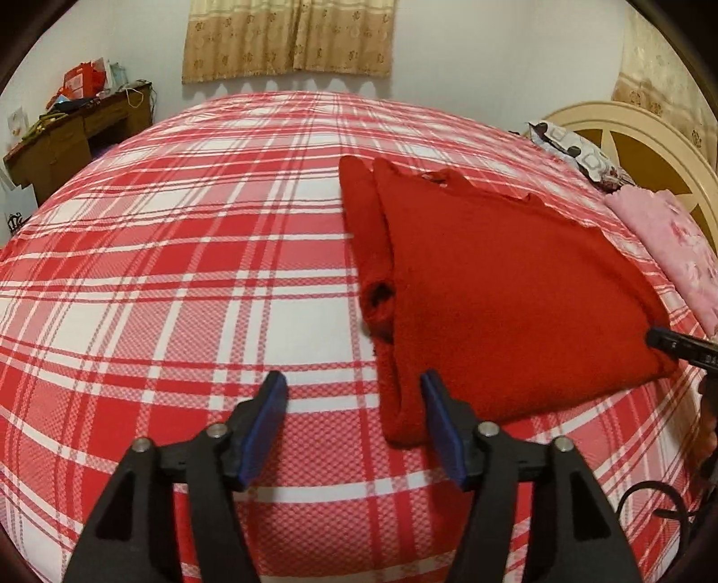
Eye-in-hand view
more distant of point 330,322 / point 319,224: point 319,224
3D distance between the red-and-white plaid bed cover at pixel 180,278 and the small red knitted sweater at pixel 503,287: 21 cm
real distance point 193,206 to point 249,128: 30 cm
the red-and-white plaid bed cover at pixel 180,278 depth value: 16 cm
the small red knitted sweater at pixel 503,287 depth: 15 cm
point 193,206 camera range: 22 cm
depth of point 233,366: 12 cm
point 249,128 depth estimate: 40 cm
